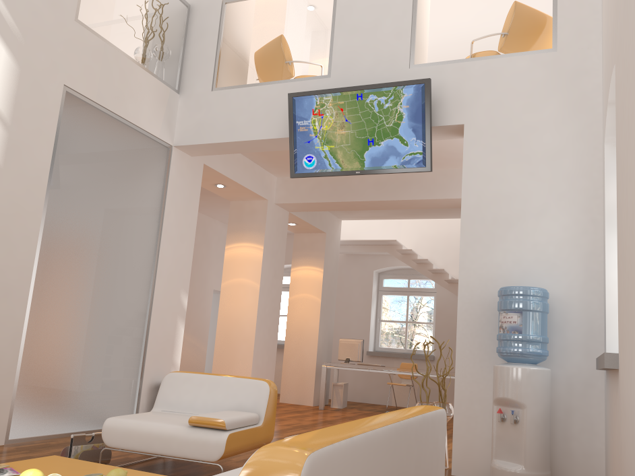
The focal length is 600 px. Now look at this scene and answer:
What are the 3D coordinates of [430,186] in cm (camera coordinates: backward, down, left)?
(-791, -69, -150)

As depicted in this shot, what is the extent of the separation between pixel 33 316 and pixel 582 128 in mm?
4774

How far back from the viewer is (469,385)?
15.9ft

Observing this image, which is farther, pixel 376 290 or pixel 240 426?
pixel 376 290

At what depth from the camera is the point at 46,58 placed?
5.02 meters

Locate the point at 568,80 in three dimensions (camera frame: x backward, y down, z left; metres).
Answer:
(-5.06, -1.34, -2.13)

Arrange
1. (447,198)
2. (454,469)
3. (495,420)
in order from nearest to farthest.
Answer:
(495,420)
(454,469)
(447,198)

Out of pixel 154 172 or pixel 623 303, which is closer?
pixel 623 303

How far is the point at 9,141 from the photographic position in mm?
4689

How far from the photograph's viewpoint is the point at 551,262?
15.8 ft

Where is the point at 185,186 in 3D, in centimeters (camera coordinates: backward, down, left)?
(-678, -58, 150)

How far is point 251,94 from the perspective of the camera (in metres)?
6.32

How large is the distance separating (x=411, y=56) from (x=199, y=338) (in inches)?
302

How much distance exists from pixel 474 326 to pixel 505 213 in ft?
3.23

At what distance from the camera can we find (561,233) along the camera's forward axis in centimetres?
482

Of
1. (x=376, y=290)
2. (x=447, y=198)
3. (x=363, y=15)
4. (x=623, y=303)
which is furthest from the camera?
(x=376, y=290)

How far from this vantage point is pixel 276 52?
6.33m

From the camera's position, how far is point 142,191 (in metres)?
6.15

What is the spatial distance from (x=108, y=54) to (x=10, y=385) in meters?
3.08

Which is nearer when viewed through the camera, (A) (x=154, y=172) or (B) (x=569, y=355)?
(B) (x=569, y=355)

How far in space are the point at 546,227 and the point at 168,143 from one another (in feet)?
13.0

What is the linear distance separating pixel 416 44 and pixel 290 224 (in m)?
4.86

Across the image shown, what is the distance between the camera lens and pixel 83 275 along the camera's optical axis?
5407mm
